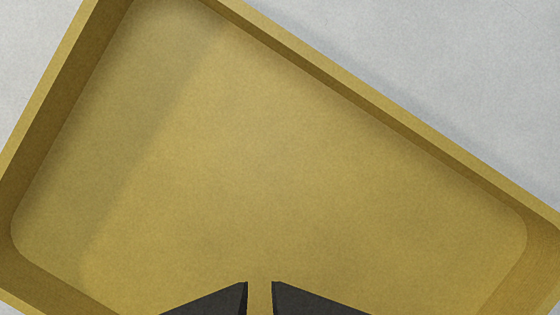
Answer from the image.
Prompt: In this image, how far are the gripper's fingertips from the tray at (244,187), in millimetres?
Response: 56 millimetres

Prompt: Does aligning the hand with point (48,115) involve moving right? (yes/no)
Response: No

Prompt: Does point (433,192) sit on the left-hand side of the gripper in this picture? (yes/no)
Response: No

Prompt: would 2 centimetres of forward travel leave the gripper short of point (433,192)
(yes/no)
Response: Yes

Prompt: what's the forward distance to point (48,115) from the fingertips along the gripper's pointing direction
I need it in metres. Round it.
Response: 0.03 metres

